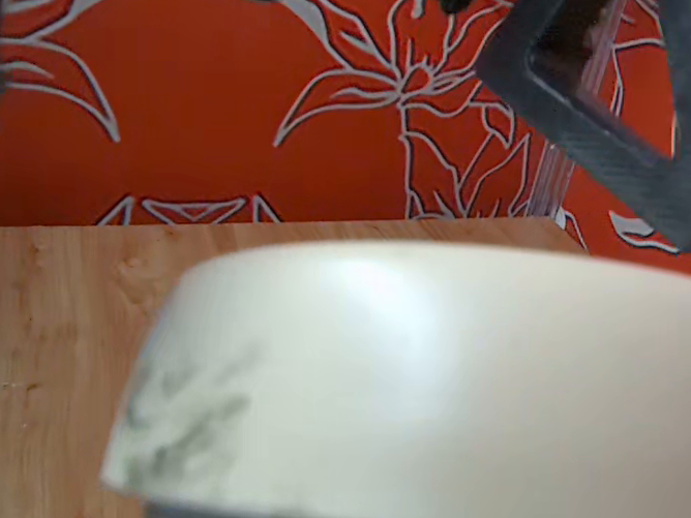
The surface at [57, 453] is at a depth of 0.520 m.
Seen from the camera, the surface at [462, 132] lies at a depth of 0.901 m.
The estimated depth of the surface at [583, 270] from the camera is 0.058 m.
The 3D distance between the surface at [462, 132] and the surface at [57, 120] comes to 0.461 m.
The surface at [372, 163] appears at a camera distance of 0.881 m.
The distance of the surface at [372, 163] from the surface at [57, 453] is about 0.484 m.
